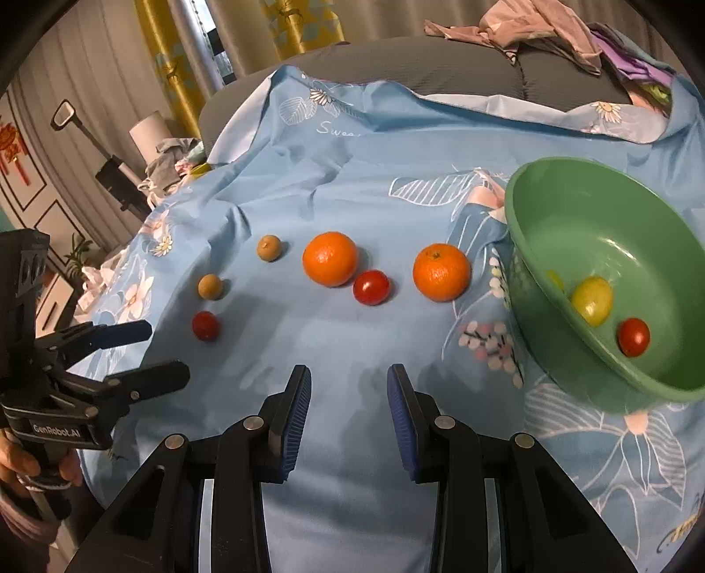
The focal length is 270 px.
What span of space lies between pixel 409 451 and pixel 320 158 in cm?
37.3

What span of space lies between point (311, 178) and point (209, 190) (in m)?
0.24

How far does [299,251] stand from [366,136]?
309 millimetres

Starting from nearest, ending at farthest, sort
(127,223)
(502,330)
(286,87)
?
(502,330) < (286,87) < (127,223)

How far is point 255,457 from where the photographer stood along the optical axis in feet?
0.21

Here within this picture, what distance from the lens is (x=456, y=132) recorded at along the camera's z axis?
38.3cm

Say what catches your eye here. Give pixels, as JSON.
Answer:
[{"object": "red tomato", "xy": [633, 337]}, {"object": "yellow fruit", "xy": [592, 300]}]

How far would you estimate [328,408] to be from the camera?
0.538 feet

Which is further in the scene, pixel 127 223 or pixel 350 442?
pixel 127 223

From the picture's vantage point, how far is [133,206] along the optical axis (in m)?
0.97

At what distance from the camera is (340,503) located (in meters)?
0.11

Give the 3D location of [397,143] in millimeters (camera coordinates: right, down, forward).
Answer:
(76, -258, 383)

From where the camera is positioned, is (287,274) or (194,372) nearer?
(194,372)

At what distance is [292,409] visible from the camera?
0.283 ft

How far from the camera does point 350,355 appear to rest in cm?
18.5

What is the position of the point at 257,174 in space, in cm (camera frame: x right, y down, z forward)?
(-16.5, -22.5, 42.1)

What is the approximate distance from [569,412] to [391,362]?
126mm

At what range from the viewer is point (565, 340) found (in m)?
0.10
